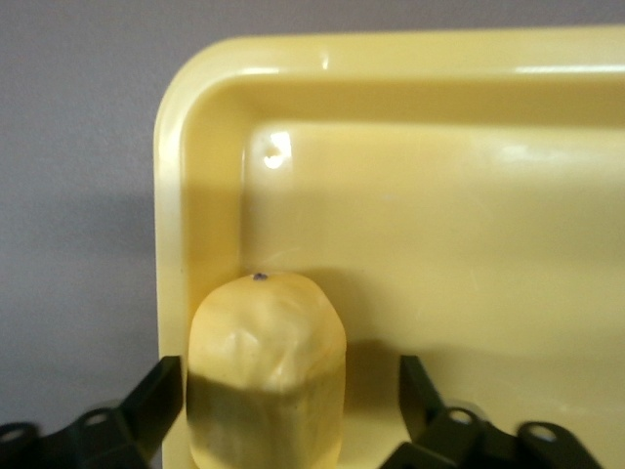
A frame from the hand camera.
Q1. Please tell me the depth of the tray located at (x=439, y=194) as seen from the camera. I need it in inches. Just the number.
A1. 6.0

Q2. Less than 2.3 inches between the lens and the tan potato located at (x=265, y=362)?
A2. no

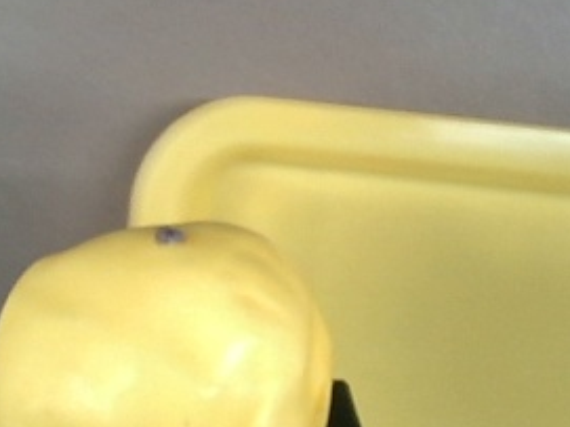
Q3. Please tell me the depth of the potato located at (x=160, y=425) as seen from the camera. I need it in inches. Just the number.
A3. 4.9

Q4. Less than 4.3 inches between the lens and pixel (x=120, y=125)?
A4. no

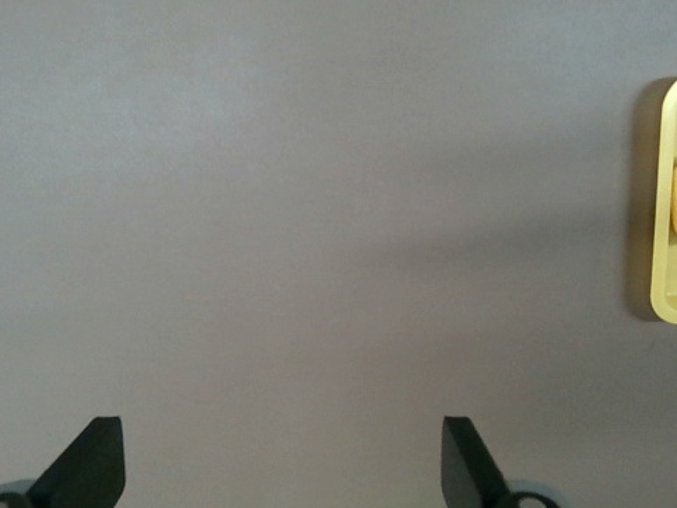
Q5. Please tell me the depth of pixel (x=593, y=116) as seen from the camera. I need it in inches. Just the number.
A5. 21.9

Q6. Less than 50 inches between the lens and pixel (x=376, y=462)?
A6. yes

